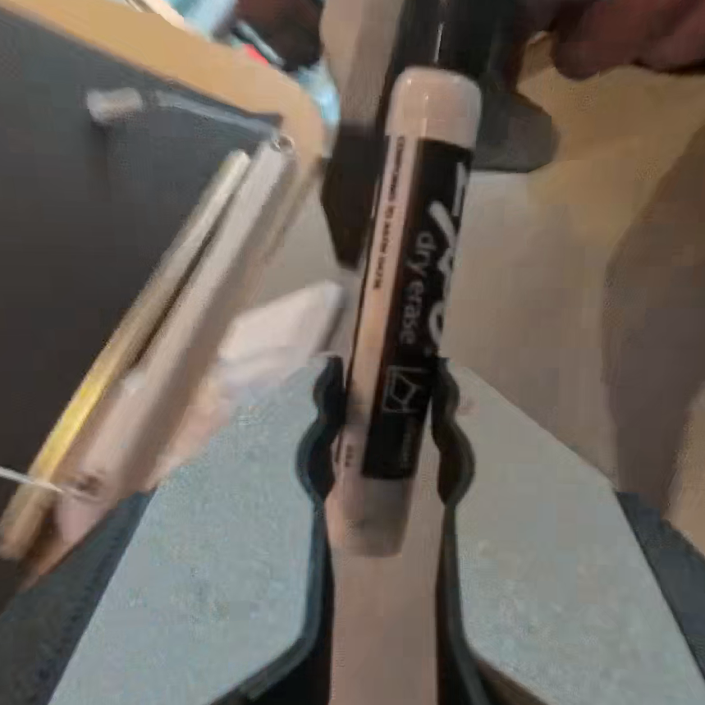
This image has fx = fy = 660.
- Say whether pixel <268, 217> sits closer to the lens than pixel <398, 99> does. Answer yes or no.
- No.
- Determine the distance from pixel <398, 99> to the black-and-white dry-erase marker at <409, 286>.
- Estimated: 3.3 centimetres.
- camera to the black-and-white dry-erase marker at <409, 286> distance pls
- It's about 12.6 centimetres away.
- Compute the depth of pixel <226, 454> in camera coordinates.
- 10.2 centimetres, roughly.
- Pixel <274, 685>: less than 3 centimetres from camera? Answer yes or no.
- No.
